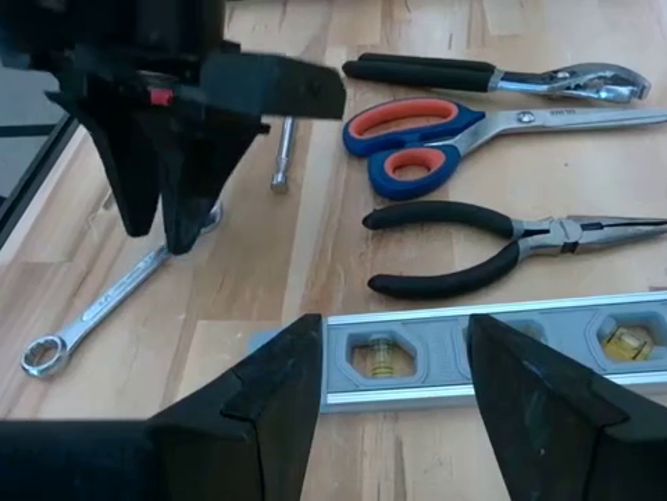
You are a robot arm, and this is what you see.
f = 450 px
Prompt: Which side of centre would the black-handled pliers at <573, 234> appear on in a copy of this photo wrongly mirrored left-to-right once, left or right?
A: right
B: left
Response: B

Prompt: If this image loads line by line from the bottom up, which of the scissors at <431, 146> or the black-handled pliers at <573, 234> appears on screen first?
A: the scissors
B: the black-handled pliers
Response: B

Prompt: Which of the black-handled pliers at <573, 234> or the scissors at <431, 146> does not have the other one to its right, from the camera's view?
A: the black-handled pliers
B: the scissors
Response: A

